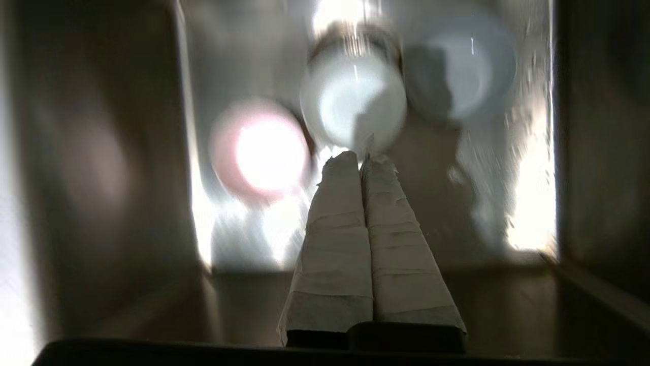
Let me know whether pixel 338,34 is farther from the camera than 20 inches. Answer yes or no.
No

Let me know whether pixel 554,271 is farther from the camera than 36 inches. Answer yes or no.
No

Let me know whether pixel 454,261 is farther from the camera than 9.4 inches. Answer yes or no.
Yes

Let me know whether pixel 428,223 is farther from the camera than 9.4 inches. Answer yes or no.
Yes

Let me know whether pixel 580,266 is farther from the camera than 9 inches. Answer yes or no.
Yes

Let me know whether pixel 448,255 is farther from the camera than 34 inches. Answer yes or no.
No

